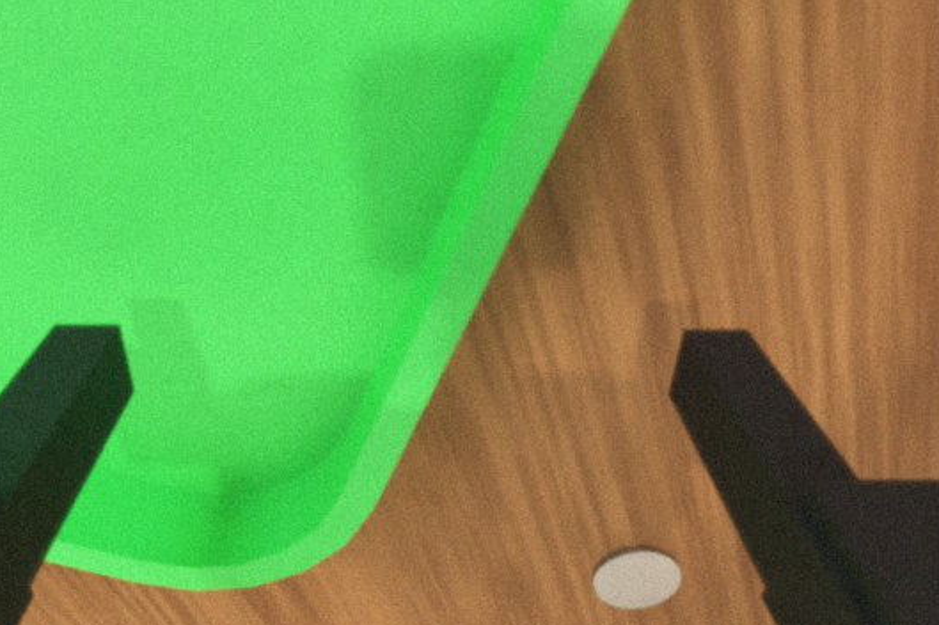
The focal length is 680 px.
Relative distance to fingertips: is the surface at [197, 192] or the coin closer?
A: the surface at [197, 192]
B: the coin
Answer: A
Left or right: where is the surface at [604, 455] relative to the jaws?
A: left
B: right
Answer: B
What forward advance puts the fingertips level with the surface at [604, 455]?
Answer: 2.1 cm
